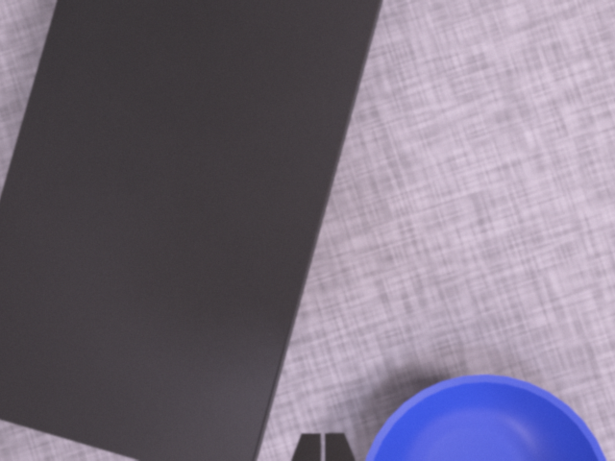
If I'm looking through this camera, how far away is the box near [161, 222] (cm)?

Roughly 21.5 cm from the viewpoint.

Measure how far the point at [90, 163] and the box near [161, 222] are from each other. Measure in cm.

Close to 3.8 cm.

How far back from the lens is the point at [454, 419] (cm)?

The point at [454, 419] sits about 24.0 cm away.

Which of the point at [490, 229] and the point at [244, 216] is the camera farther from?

The point at [490, 229], it's more distant.

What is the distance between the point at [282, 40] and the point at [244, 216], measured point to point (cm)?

They're about 7.2 cm apart.

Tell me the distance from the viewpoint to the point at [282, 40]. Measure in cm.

Depth: 21.5 cm.

